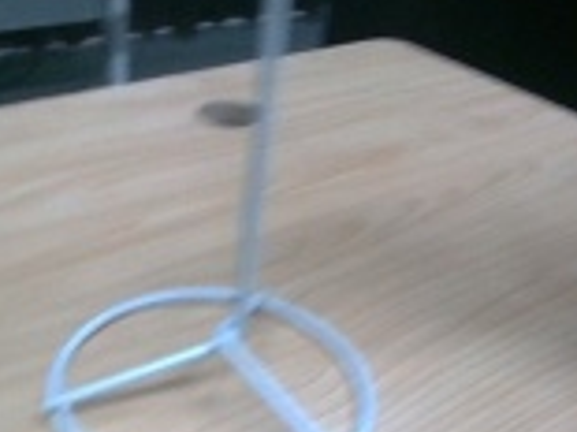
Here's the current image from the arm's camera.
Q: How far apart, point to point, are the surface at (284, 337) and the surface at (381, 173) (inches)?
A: ~7.8 in.
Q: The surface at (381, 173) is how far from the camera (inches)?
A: ~21.6 in.
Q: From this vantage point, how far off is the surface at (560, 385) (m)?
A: ~0.376 m.
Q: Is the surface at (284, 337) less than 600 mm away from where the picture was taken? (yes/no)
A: Yes.
